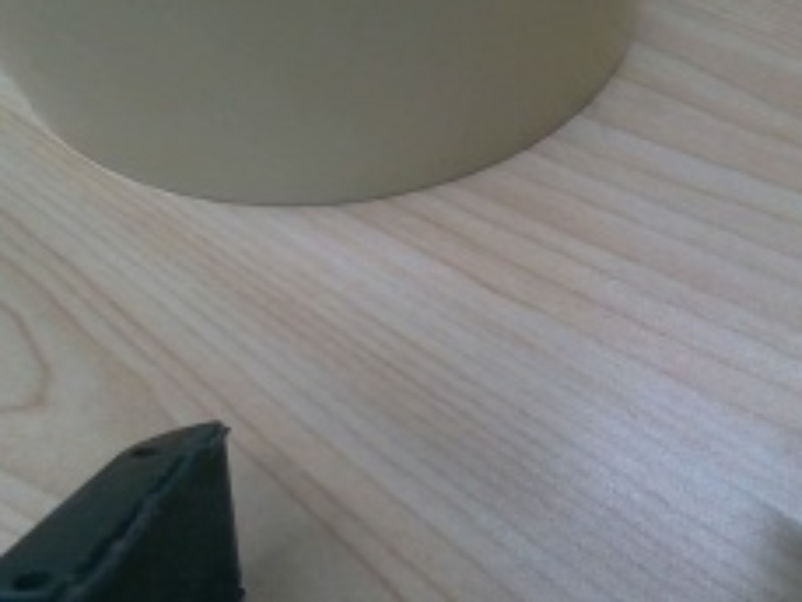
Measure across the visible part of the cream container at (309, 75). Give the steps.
Actual size ≈ 10.1 cm
Edges: (26, 96), (593, 96)
Apparent size = 593 − 26 = 567 px
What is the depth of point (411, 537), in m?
0.104
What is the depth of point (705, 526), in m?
0.104
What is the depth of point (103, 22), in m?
0.106
